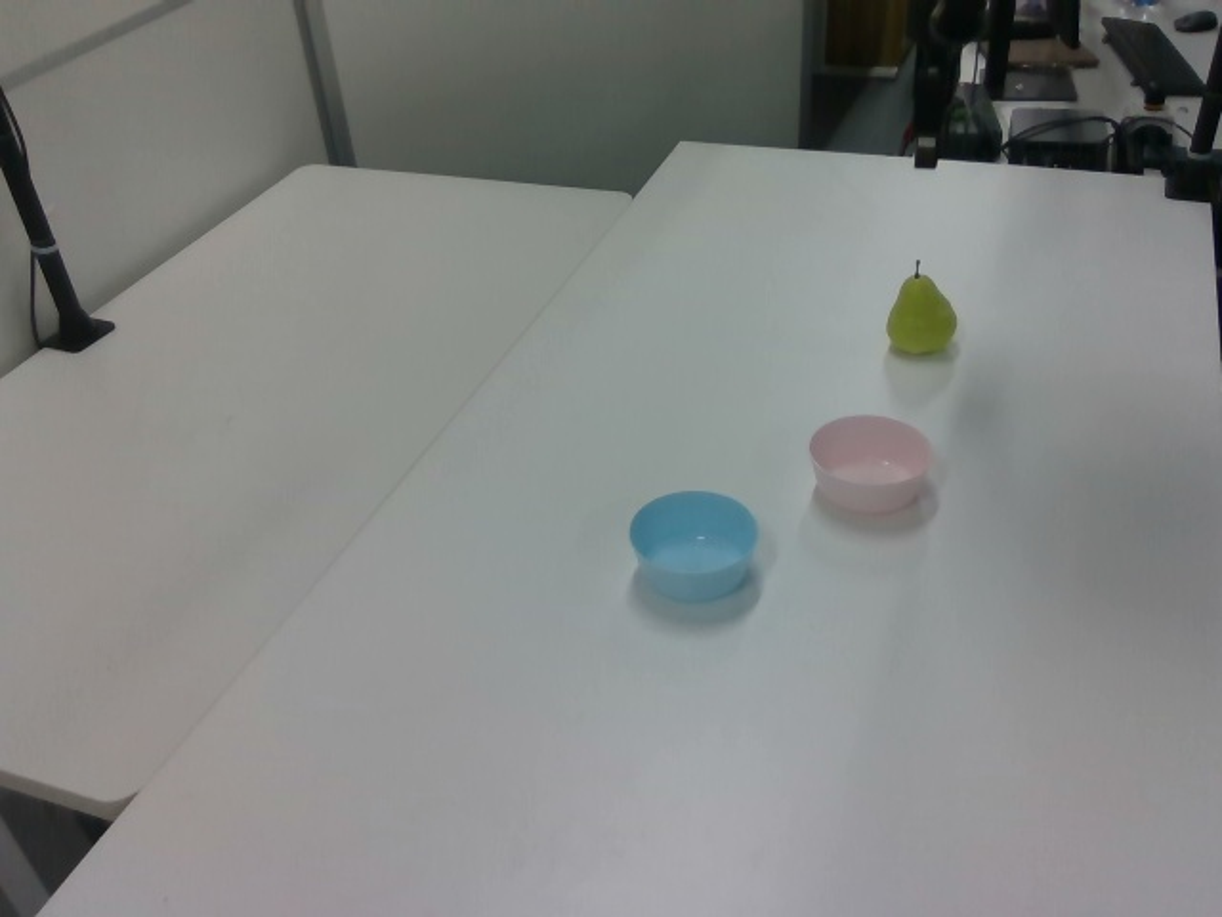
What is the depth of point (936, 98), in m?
1.086
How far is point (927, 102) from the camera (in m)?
1.090
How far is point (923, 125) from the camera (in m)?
1.104
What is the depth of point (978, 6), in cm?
107.7
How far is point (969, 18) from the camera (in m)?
1.075
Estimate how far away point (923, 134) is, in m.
1.123
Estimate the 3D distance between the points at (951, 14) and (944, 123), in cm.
15.8
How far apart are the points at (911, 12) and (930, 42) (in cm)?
3.4
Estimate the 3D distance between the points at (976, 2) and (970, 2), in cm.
0.7
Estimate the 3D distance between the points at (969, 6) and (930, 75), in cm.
6.9
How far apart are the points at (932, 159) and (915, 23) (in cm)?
12.9
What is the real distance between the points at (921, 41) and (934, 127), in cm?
8.1
